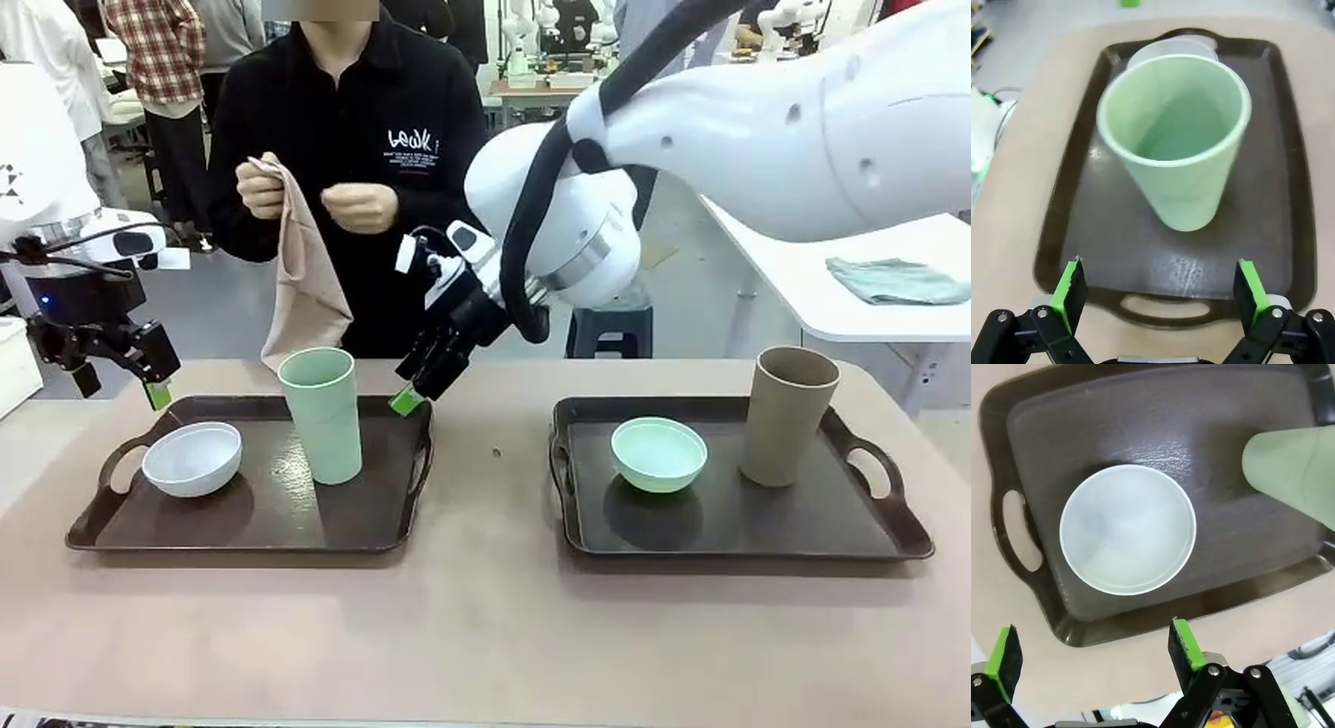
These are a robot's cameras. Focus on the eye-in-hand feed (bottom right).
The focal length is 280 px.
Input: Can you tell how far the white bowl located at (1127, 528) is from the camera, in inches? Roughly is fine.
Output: approx. 11 inches
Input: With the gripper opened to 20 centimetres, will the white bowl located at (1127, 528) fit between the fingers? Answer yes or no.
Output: yes
